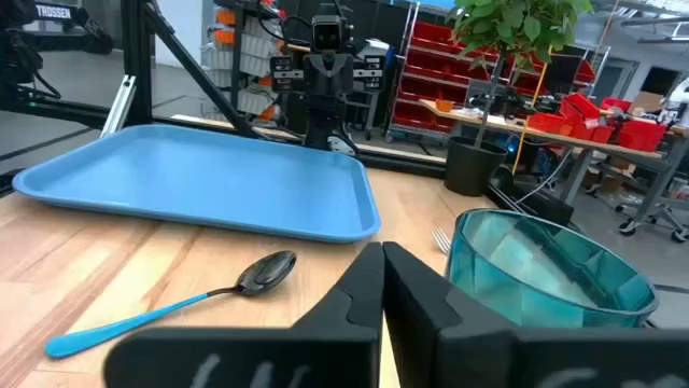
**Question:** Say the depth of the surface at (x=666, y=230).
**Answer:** approximately 3.03 m

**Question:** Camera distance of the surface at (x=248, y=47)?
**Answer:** approximately 2.58 m

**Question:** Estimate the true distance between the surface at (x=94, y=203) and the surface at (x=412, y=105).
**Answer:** approximately 4.26 m

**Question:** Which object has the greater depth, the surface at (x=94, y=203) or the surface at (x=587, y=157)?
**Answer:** the surface at (x=587, y=157)

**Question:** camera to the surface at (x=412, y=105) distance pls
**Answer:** approximately 4.33 m

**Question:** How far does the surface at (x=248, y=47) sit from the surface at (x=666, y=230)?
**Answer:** approximately 3.87 m

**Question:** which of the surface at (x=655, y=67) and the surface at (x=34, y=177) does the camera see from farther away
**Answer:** the surface at (x=655, y=67)

